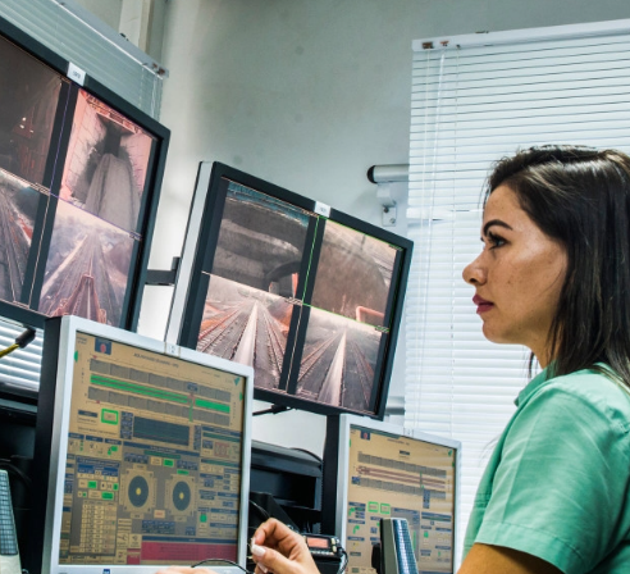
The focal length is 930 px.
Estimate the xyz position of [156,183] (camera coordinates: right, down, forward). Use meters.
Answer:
(-0.34, -0.22, 2.01)

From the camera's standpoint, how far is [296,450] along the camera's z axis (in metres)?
2.51

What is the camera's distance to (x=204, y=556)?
156cm

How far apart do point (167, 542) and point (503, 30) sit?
7.90ft

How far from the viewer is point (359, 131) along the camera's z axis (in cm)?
340

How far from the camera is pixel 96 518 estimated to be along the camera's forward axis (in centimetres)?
133

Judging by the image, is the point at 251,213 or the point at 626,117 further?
the point at 626,117

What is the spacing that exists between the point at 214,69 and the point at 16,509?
2618 millimetres

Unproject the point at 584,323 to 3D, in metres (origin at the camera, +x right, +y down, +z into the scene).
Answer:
(0.31, 0.04, 1.08)

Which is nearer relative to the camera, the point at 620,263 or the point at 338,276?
the point at 620,263

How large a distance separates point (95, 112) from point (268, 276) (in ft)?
1.86

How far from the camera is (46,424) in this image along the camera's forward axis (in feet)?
4.22

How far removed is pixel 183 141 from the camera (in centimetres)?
365

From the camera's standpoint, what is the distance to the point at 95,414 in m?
1.36

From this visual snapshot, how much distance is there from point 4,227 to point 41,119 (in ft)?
0.76

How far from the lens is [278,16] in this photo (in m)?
3.63

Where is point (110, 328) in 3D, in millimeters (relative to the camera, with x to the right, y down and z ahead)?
(-311, 63, 1410)

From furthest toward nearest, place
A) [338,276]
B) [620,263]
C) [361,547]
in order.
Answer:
1. [338,276]
2. [361,547]
3. [620,263]

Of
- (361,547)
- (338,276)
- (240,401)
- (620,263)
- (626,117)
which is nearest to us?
(620,263)

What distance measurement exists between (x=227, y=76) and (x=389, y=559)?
2.35 m

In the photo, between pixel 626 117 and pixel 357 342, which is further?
pixel 626 117

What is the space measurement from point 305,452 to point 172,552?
3.47ft

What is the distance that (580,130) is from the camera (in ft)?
10.1
